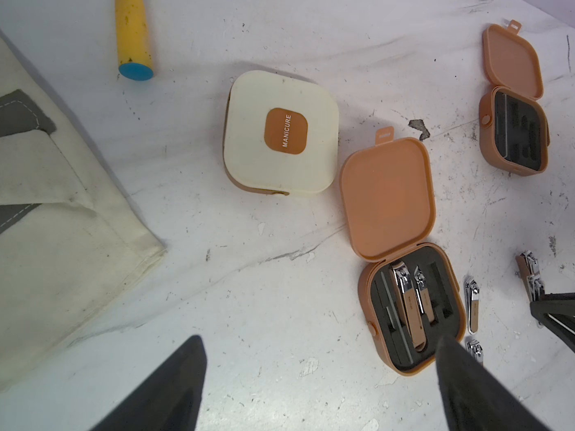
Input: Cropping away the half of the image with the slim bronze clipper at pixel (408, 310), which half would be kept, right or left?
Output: left
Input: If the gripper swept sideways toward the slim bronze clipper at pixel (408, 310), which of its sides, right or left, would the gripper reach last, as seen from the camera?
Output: right
